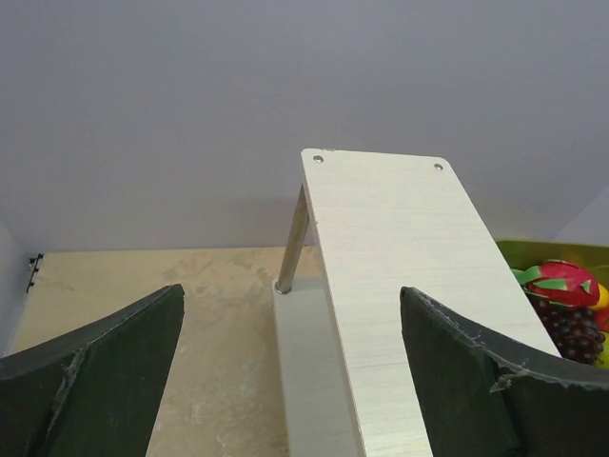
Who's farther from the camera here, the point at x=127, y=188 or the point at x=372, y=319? the point at x=127, y=188
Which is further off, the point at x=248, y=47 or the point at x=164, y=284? the point at x=164, y=284
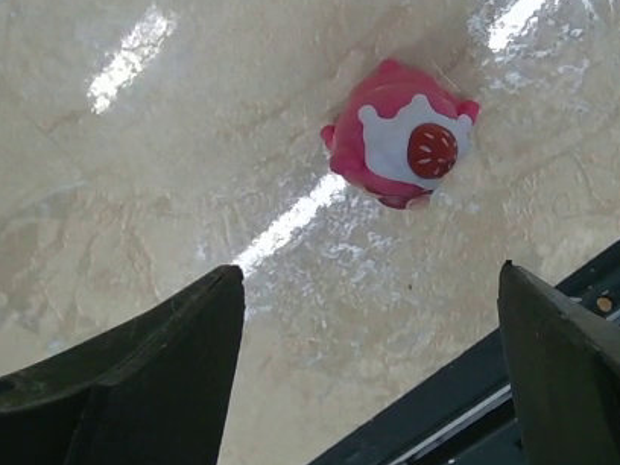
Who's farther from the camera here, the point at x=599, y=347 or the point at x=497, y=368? the point at x=497, y=368
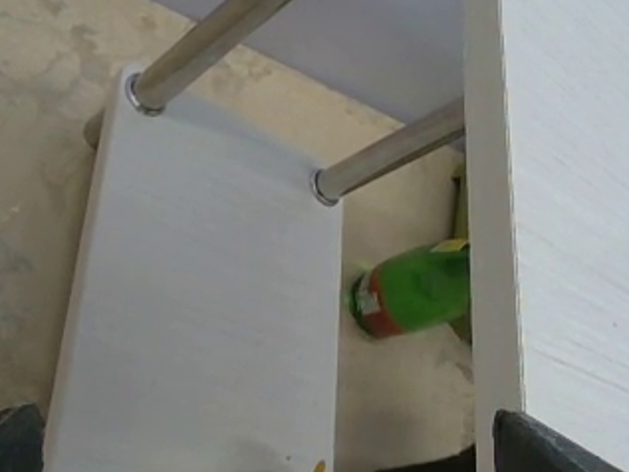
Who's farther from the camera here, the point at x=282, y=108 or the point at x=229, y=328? the point at x=282, y=108
